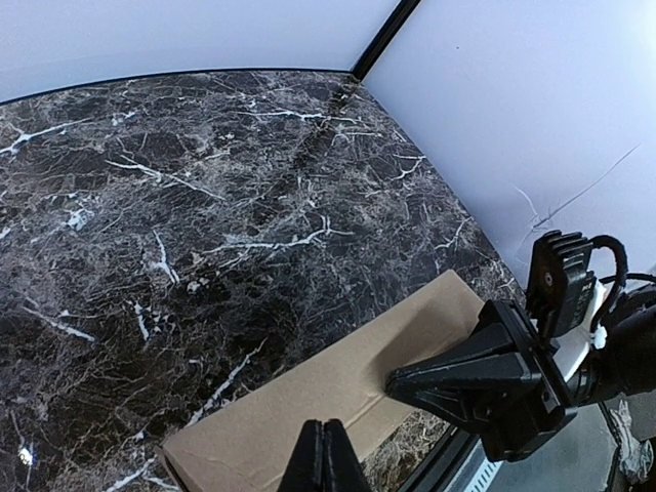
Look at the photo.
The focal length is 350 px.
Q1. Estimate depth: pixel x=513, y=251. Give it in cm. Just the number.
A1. 74.8

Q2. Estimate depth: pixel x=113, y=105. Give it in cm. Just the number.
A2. 43.2

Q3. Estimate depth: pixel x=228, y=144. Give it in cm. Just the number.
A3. 49.8

